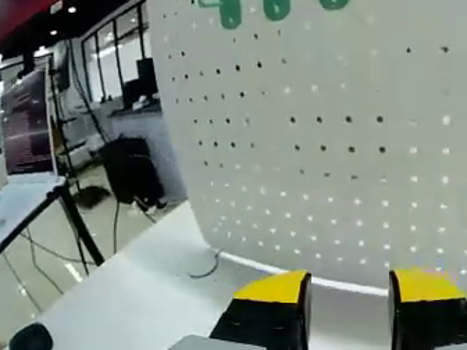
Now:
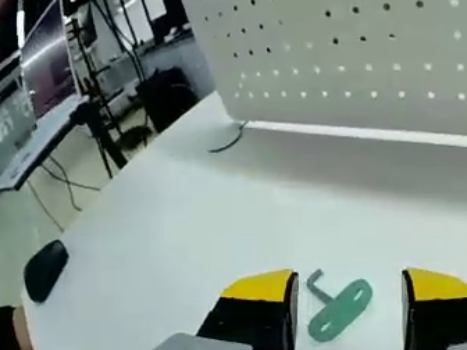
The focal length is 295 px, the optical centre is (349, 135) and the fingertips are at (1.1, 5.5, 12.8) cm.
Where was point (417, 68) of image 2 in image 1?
[376, 219]
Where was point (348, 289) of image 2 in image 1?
out of view
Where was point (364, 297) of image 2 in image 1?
out of view
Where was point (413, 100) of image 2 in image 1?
[371, 250]
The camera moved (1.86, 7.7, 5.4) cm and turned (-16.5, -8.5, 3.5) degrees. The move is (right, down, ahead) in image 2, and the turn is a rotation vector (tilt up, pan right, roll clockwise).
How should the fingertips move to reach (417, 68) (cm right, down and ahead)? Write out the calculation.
Match in image 1: (376, 219)
Lens distortion: too large to triangulate
Estimated depth ≈ 22.7 cm
Right of the camera ≈ 5.4 cm
Down from the camera ≈ -5.3 cm
Offset = (right, down, depth) - fingertips = (5.4, -5.3, 22.7) - (1.1, 5.5, 12.8) = (4.3, -10.8, 9.9) cm
Between the fingers? no
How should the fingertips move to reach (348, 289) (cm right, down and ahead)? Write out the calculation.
Match in image 1: out of view, so can't triangulate
Estimated depth ≈ 14.1 cm
Right of the camera ≈ -0.1 cm
Down from the camera ≈ 8.2 cm
Offset = (right, down, depth) - fingertips = (-0.1, 8.2, 14.1) - (1.1, 5.5, 12.8) = (-1.2, 2.7, 1.3) cm
Between the fingers? no
